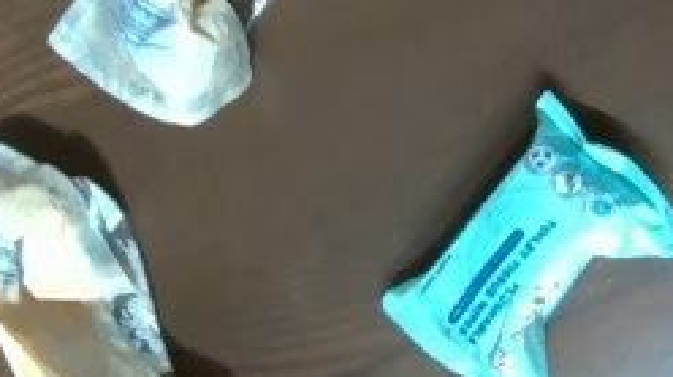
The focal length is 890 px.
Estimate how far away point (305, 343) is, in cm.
44.1
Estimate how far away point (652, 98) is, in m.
0.38
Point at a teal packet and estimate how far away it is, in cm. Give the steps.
Position in the image: (579, 207)
Edges: (455, 369), (625, 158)
Span in the image = √((625 - 455)² + (369 - 158)²) = 271 px
Physical span ≈ 11.0 cm
Depth = focal length × physical span / span in the image = 890 × 11.0 / 271 = 36.1 cm
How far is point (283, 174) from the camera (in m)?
0.45
